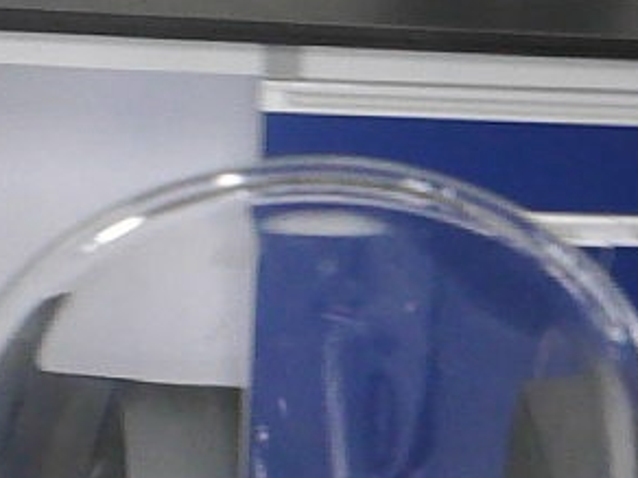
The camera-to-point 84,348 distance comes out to 116 mm.
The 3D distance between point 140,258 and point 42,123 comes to 1422 mm.
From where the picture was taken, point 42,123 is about 1483 mm away.
